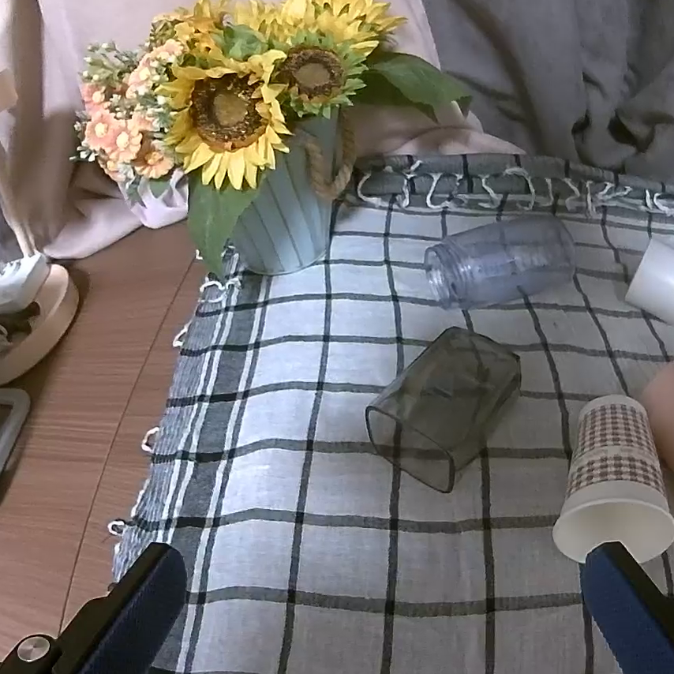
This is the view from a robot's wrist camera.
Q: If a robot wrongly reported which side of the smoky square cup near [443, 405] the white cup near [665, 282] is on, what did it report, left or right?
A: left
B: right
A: A
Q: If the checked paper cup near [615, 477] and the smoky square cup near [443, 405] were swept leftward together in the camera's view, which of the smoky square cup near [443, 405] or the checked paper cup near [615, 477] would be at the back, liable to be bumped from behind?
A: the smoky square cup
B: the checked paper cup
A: B
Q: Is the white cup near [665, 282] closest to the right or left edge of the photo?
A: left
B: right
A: B
